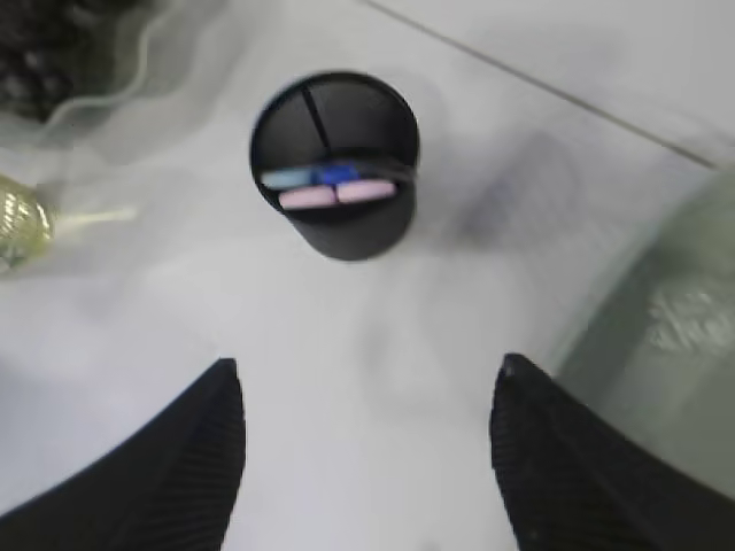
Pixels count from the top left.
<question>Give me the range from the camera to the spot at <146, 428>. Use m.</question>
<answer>Around 0.088 meters.</answer>
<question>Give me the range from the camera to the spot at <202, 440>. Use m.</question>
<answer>Around 0.092 meters.</answer>
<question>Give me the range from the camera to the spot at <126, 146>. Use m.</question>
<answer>Around 0.395 meters.</answer>
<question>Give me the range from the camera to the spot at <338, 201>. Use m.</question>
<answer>Around 0.258 meters.</answer>
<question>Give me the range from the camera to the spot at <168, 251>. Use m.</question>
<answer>Around 0.375 meters.</answer>
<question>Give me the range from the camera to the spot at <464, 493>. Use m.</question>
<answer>Around 0.329 meters.</answer>
